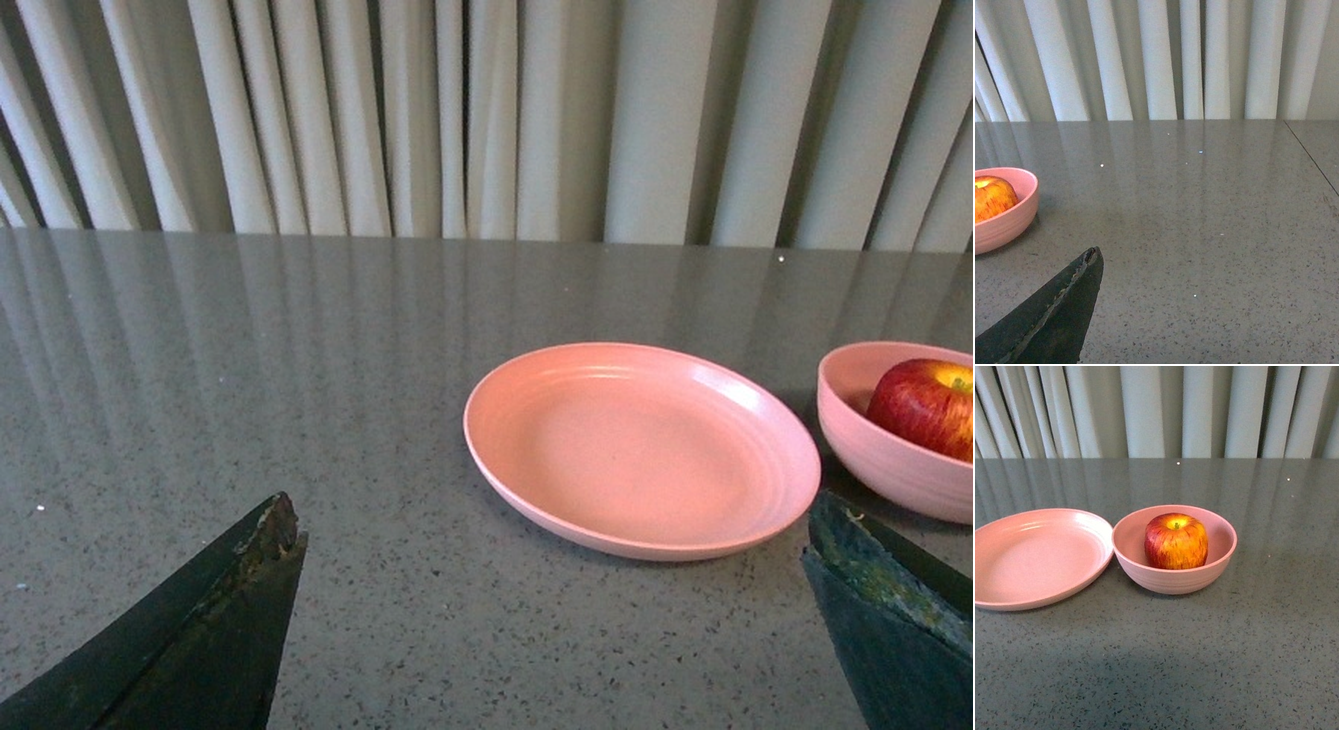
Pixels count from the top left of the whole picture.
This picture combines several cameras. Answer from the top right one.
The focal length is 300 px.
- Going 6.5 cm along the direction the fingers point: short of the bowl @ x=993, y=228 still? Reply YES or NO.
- YES.
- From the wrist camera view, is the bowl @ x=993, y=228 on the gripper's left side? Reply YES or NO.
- YES.
